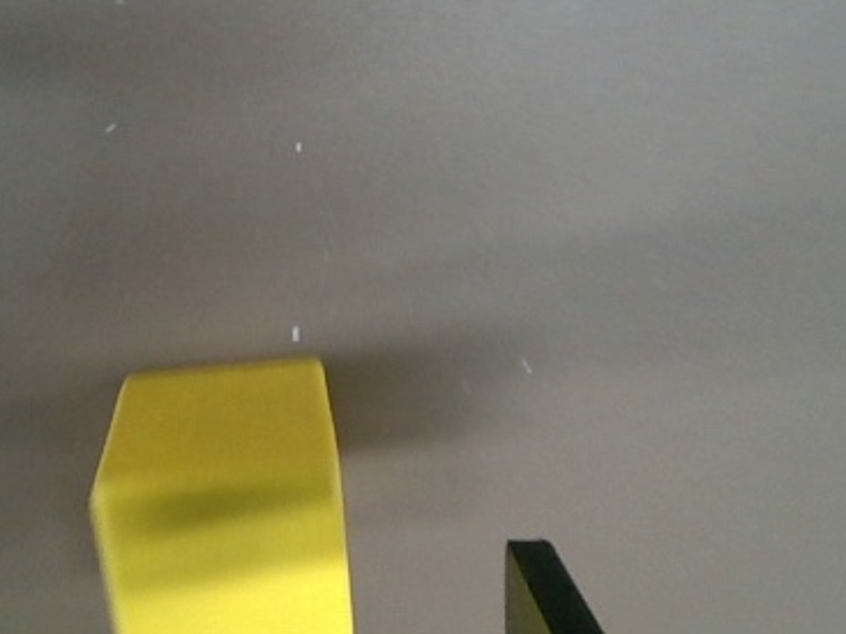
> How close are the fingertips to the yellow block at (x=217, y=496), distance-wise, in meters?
0.022 meters.
